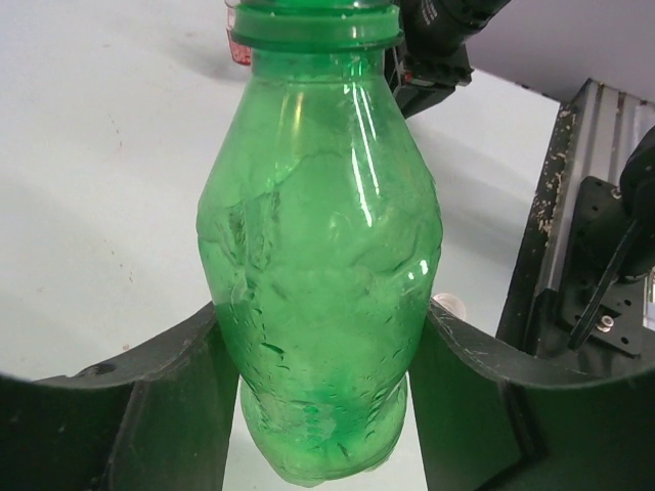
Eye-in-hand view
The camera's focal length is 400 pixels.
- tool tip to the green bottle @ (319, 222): 7 centimeters
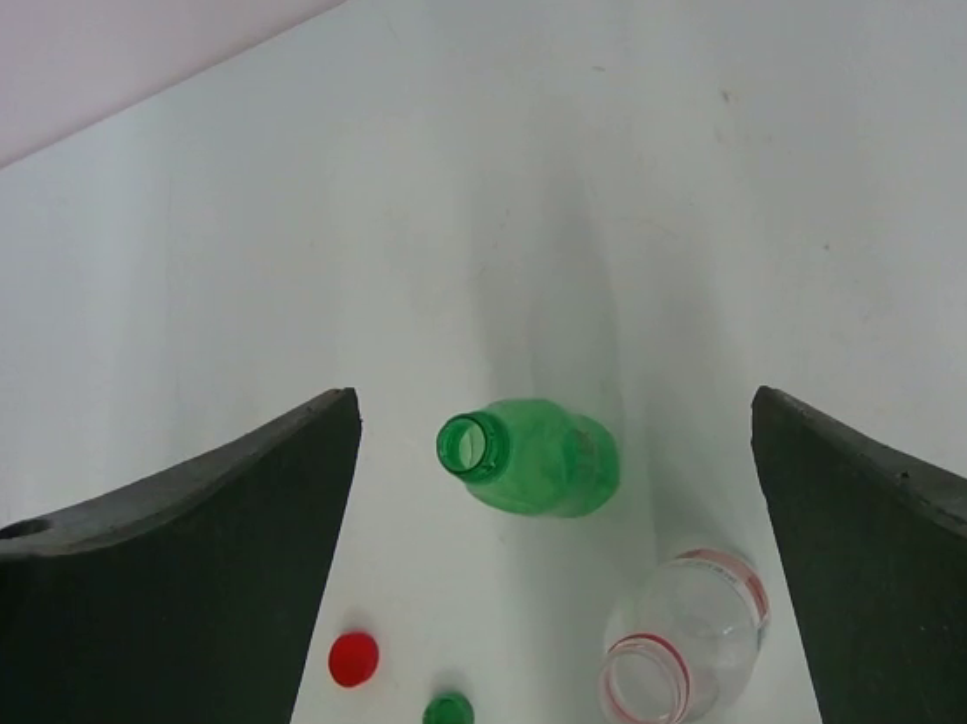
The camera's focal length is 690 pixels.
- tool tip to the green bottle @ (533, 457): 16 centimeters
